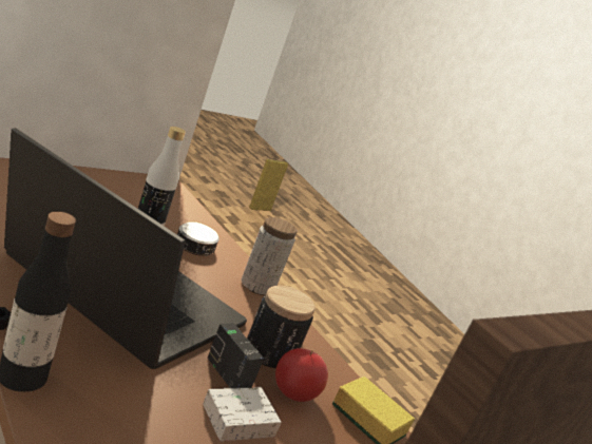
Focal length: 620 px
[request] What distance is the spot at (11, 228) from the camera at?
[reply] 100.1cm
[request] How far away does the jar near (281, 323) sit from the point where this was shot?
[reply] 97.2cm
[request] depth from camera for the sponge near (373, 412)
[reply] 93.4cm
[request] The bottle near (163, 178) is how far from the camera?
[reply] 119.9cm
